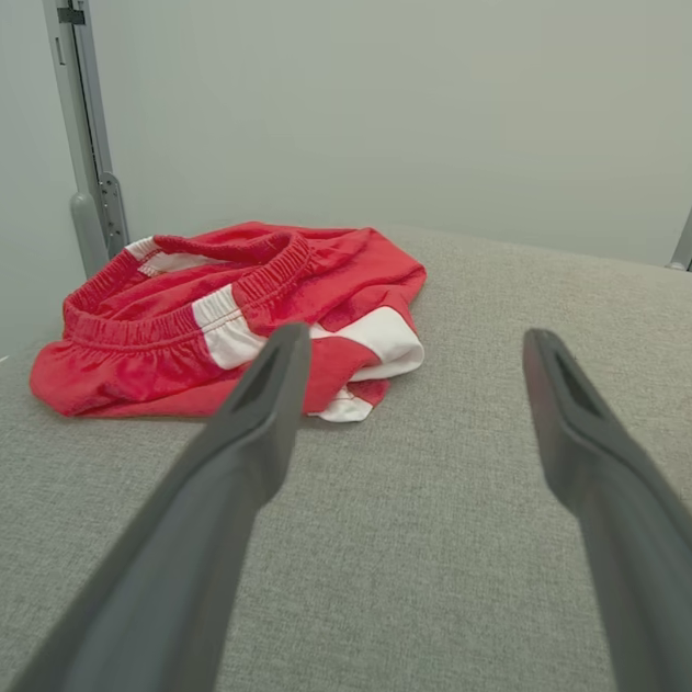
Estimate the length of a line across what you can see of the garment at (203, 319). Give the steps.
Actual size ≈ 21.2 cm
Opposite edges: (64, 317), (412, 324)
Size in pixels = √((412 − 64)² + (324 − 317)²) = 348 px
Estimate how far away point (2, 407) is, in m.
0.285
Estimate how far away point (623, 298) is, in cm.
42.5
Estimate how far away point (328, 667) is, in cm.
19.2
